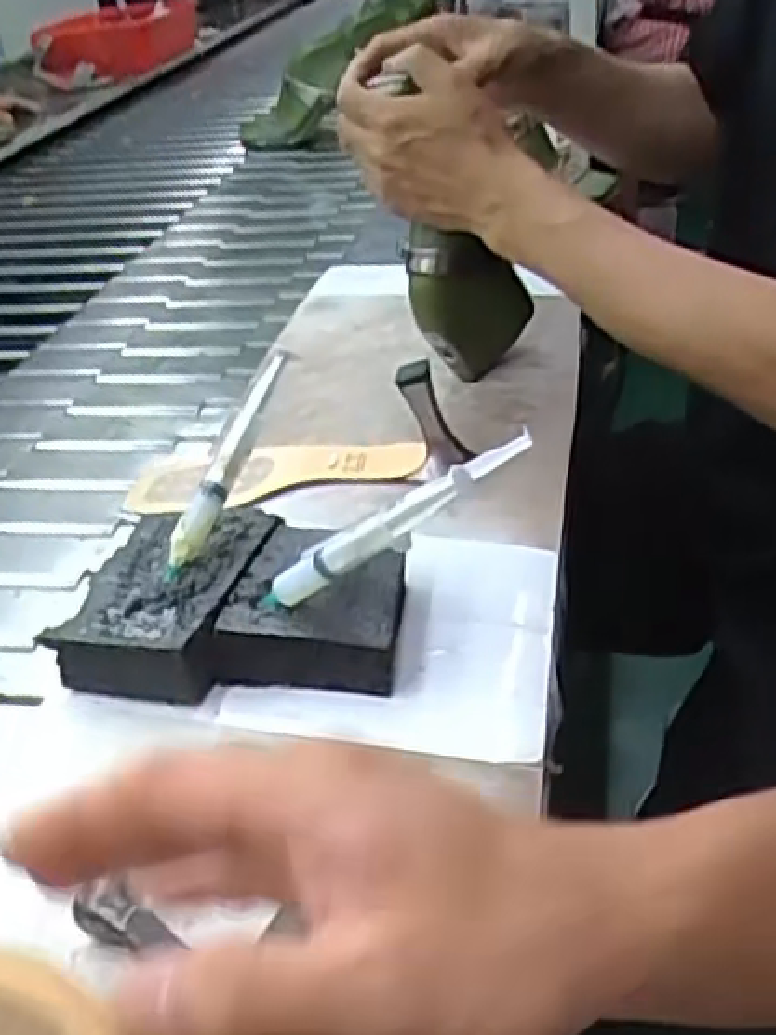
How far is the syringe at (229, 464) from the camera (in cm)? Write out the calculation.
Edge pixels: (284, 351), (169, 577)
Real span: about 13.7 cm
Apparent span = sqrt((284 - 169)^2 + (577 - 351)^2) = 254 px
Focal length: about 1080 px
Depth = focal length * real span / apparent span = 1080 * 13.7 / 254 = 58.3 cm
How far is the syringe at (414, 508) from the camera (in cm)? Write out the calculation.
Edge pixels: (265, 600), (532, 437)
Real span: about 14.3 cm
Apparent span = sqrt((532 - 265)^2 + (600 - 437)^2) = 313 px
Depth = focal length * real span / apparent span = 1080 * 14.3 / 313 = 49.3 cm
